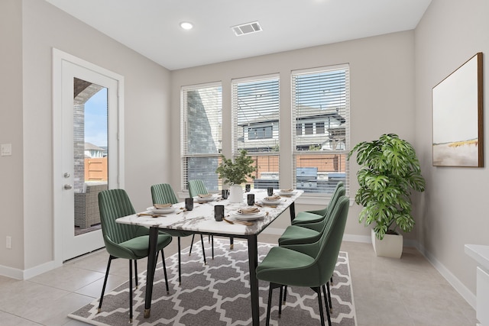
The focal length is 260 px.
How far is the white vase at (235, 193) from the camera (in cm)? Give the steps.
Edge pixels: (235, 184), (235, 203)
Actual span ~ 18.5 cm
Span in pixels = 203 - 184 = 19 px
Distance from the camera = focal length * actual span / span in pixels = 260 * 18.5 / 19 = 253.2 cm
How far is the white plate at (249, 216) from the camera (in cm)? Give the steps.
Edge pixels: (230, 216), (265, 215)
Actual span ~ 24.2 cm
Span in pixels = sqrt((265 - 230)**2 + (216 - 215)**2) = 35 px
Distance from the camera = focal length * actual span / span in pixels = 260 * 24.2 / 35 = 179.8 cm
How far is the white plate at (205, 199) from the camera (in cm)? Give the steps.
Edge pixels: (193, 199), (214, 200)
Actual span ~ 21.3 cm
Span in pixels = sqrt((214 - 193)**2 + (200 - 199)**2) = 21 px
Distance from the camera = focal length * actual span / span in pixels = 260 * 21.3 / 21 = 263.7 cm
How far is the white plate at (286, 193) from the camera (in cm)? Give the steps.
Edge pixels: (278, 193), (296, 192)
Actual span ~ 20.7 cm
Span in pixels = sqrt((296 - 278)**2 + (193 - 192)**2) = 18 px
Distance from the camera = focal length * actual span / span in pixels = 260 * 20.7 / 18 = 299.0 cm
